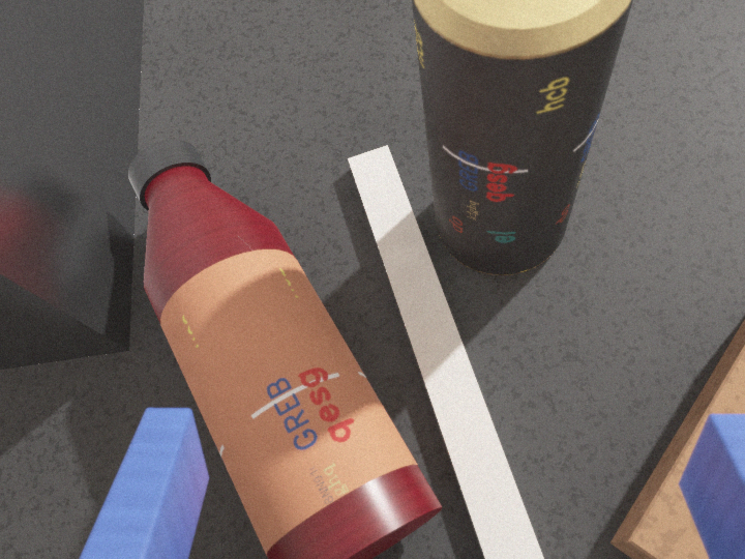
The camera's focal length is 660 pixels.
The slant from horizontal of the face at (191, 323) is 27°.
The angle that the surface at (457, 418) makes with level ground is 0°.
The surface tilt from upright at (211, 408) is 42°.
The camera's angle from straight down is 24°.
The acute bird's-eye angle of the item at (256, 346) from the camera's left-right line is 60°.
